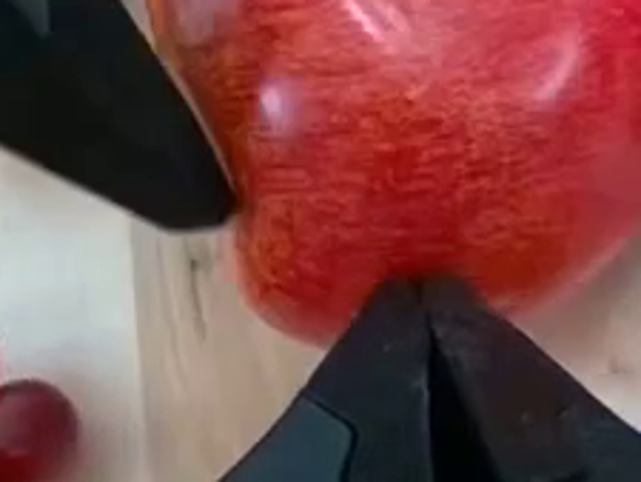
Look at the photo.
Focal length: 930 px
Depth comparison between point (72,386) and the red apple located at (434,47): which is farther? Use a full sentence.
Of point (72,386) and the red apple located at (434,47), the more distant from the viewpoint is point (72,386).
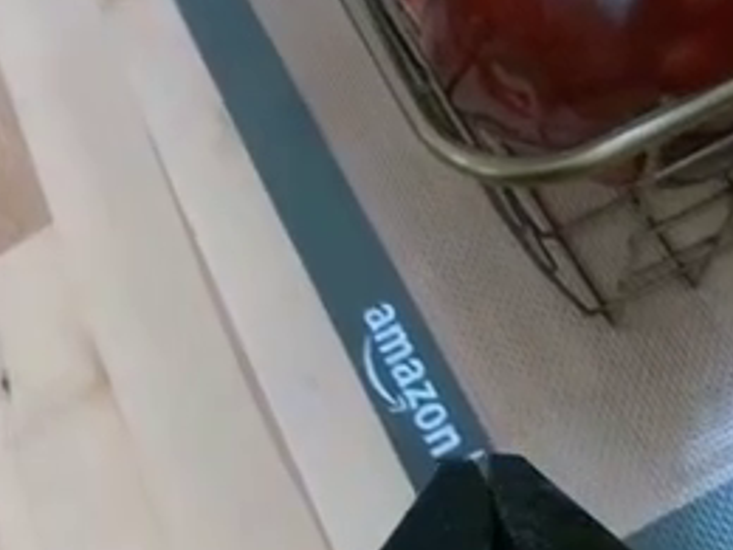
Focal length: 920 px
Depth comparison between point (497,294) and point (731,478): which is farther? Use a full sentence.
Of point (497,294) and point (731,478), the more distant from the viewpoint is point (497,294).
